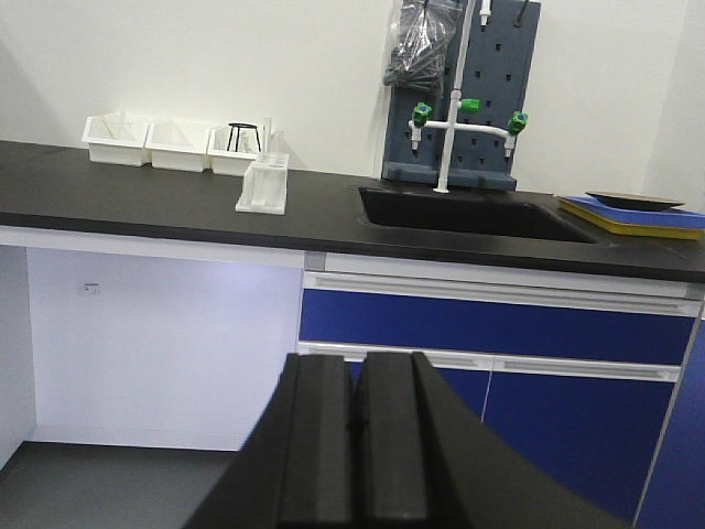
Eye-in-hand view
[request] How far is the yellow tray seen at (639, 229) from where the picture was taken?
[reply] roughly 1277 mm
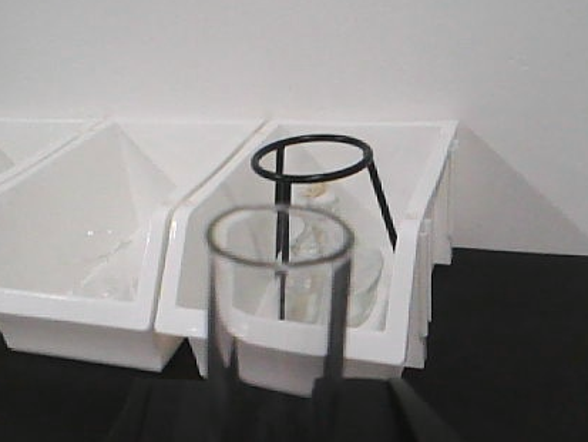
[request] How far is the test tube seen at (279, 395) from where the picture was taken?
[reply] roughly 99 mm
